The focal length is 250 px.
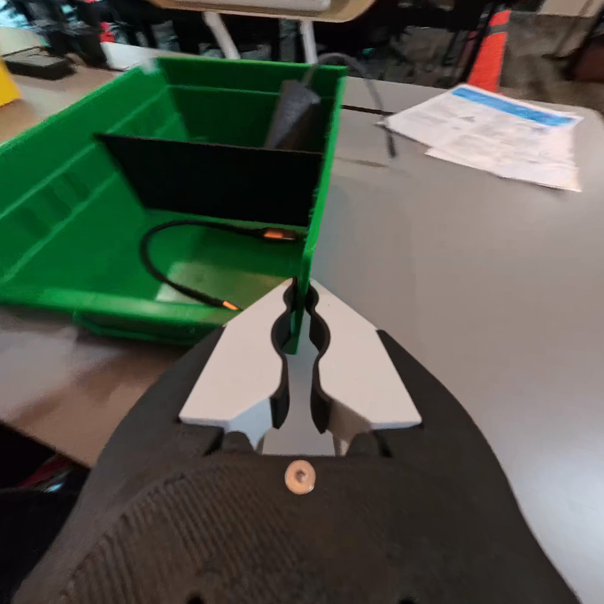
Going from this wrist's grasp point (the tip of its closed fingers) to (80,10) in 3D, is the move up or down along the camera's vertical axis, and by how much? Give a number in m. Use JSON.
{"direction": "up", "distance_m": 0.621}

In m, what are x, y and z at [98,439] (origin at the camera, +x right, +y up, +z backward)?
(-0.129, -0.087, -0.161)

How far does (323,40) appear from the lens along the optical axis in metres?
1.759

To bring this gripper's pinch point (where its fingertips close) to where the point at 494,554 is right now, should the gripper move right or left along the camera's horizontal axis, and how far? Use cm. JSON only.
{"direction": "right", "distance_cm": 3.1}

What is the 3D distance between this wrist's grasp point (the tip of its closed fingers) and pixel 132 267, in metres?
0.180

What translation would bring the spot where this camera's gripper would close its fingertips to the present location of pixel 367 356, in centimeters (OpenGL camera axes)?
(2.1, -3.2, 7.0)

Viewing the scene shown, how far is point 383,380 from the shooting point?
0.074m

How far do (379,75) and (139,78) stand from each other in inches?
135.93

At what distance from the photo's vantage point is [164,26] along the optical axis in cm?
232.4

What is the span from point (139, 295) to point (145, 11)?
2.328 meters

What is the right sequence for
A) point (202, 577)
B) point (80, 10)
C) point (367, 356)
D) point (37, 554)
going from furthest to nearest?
1. point (80, 10)
2. point (37, 554)
3. point (367, 356)
4. point (202, 577)

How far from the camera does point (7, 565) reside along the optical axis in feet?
0.547

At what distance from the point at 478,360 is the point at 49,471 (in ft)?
1.288

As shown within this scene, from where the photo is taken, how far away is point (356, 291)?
0.229 metres

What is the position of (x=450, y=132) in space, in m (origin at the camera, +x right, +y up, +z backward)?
(0.237, 0.270, -0.405)

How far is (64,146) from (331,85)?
0.252 meters

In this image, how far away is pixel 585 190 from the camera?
1.056 feet

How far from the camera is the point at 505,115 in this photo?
17.46 inches

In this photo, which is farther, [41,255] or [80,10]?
[80,10]

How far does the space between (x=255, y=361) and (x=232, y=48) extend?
1.893 ft

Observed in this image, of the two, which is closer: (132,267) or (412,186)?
(132,267)

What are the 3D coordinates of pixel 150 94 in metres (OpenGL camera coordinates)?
(-0.160, 0.219, -0.268)

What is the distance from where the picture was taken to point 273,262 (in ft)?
0.794

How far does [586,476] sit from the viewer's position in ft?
0.500

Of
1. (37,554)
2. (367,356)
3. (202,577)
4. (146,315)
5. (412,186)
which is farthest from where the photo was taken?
(412,186)

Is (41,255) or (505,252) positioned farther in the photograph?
(505,252)

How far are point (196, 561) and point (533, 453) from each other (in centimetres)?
20.8
